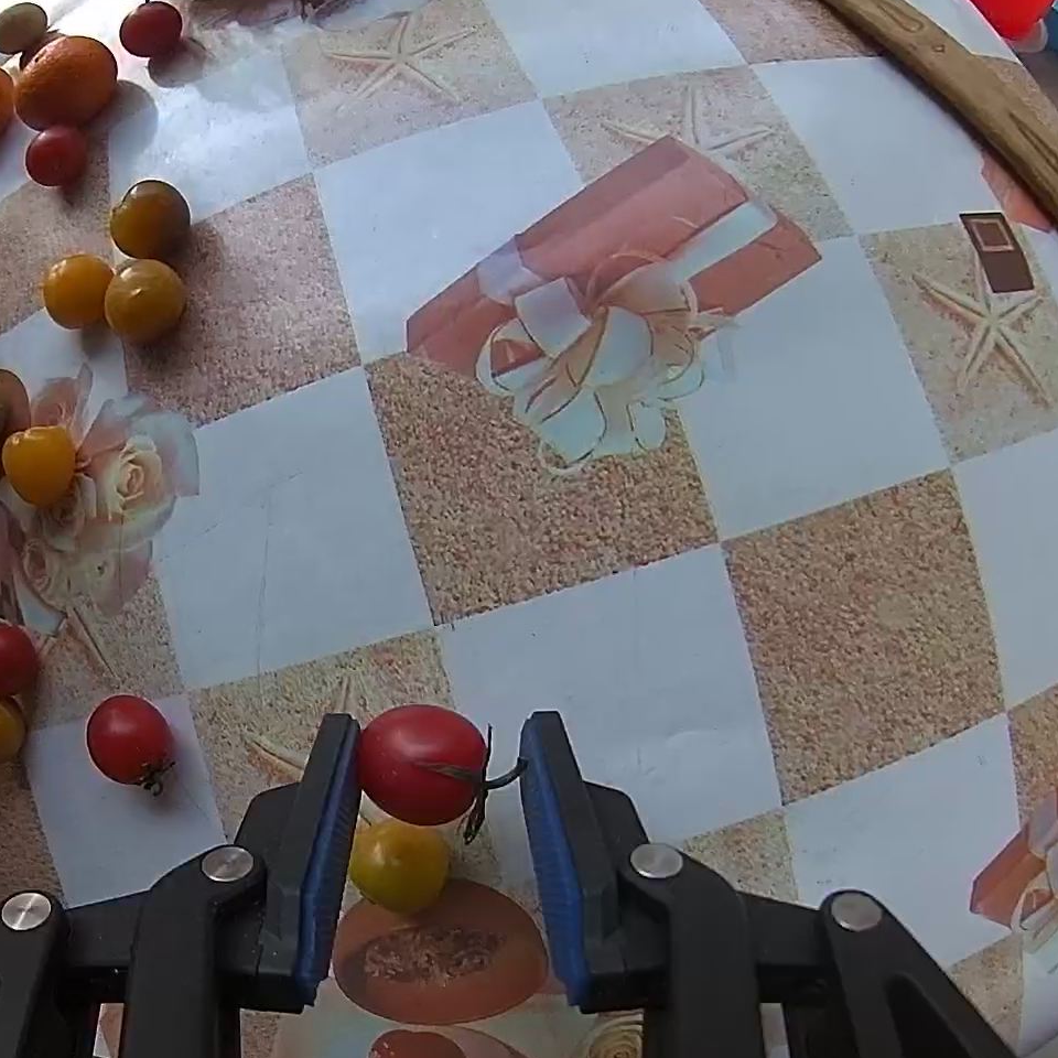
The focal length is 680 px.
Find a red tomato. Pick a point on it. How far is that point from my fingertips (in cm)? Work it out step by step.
Where the fingertips would meet: at (443, 752), depth ≈ 12.9 cm
Red tomato: at (401, 749), depth ≈ 10.9 cm
Forward = object depth - fingertip depth = 10.9 - 12.9 = -2.0 cm
Right of the fingertips ≈ -0.7 cm
Down from the fingertips ≈ -0.6 cm
Total distance = sqrt(forward^2 + right^2 + down^2) = sqrt((-2.0)^2 + (-0.7)^2 + (-0.6)^2) = 2.2 cm
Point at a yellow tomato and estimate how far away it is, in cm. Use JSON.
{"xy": [34, 456], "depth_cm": 15.6}
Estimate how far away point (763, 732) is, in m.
0.135
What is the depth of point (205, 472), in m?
0.162
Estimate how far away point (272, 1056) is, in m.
0.147
